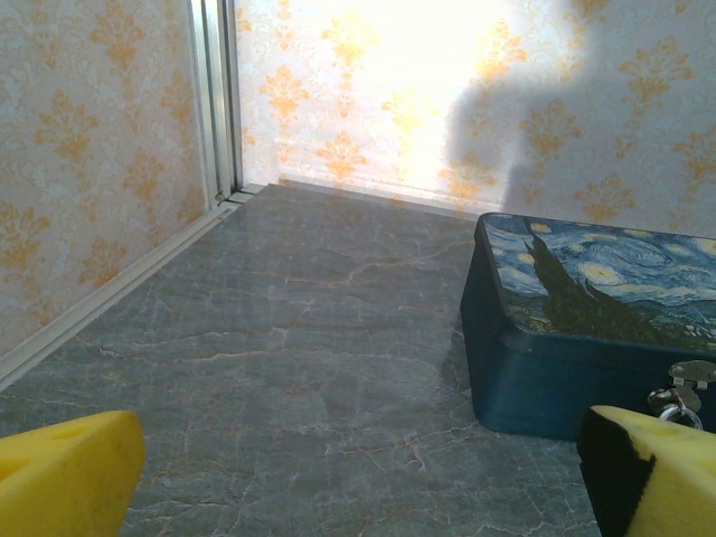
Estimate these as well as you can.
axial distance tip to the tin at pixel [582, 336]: 9.7 centimeters.
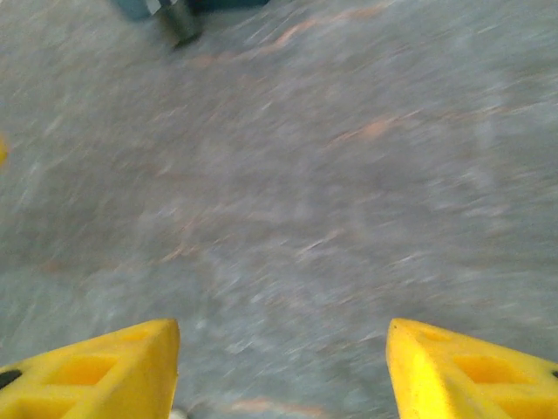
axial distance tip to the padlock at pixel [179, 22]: 25.8 centimeters.
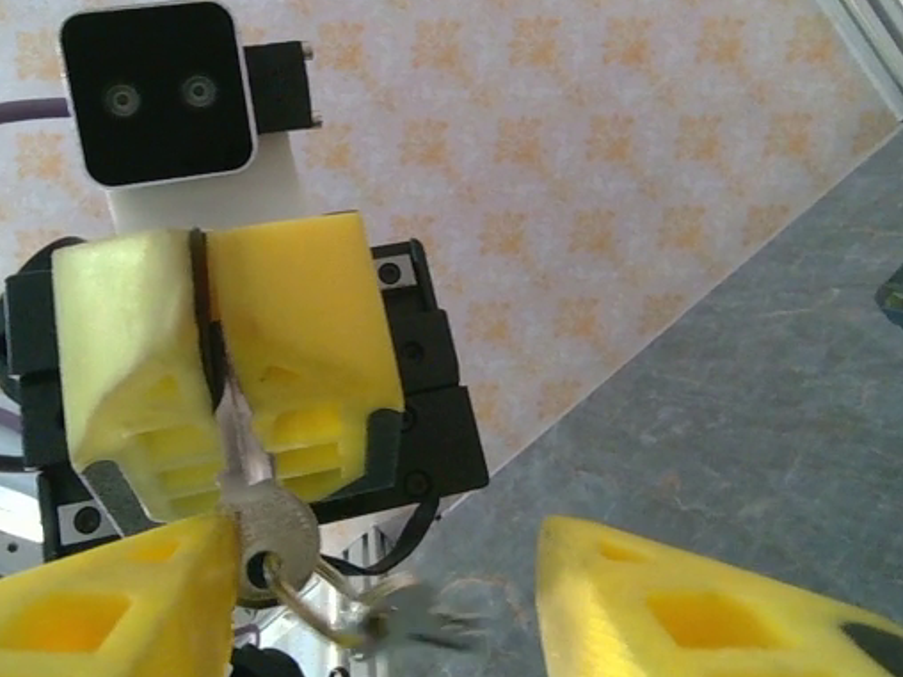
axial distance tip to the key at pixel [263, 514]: 2.0 centimeters.
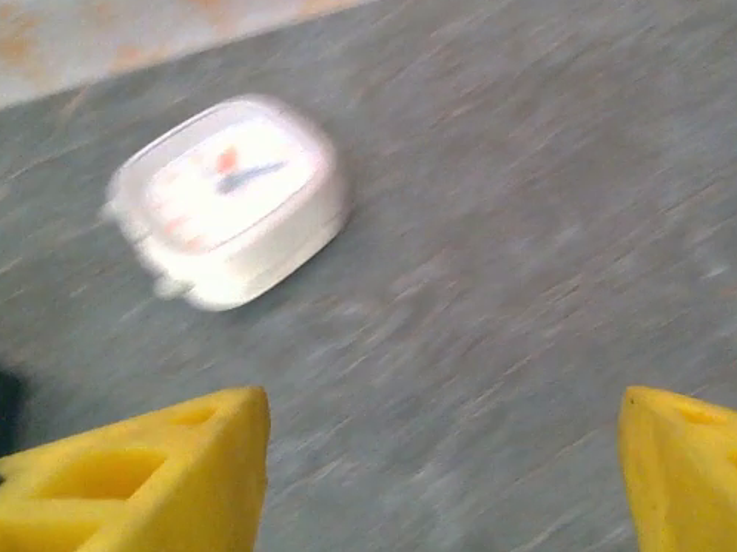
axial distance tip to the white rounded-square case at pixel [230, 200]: 16.3 centimeters.
